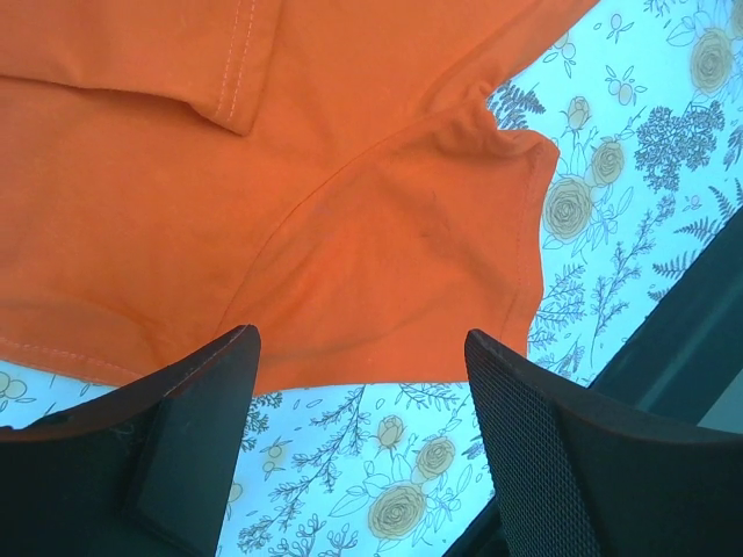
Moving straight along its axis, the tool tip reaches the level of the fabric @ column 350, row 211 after 0.09 m.
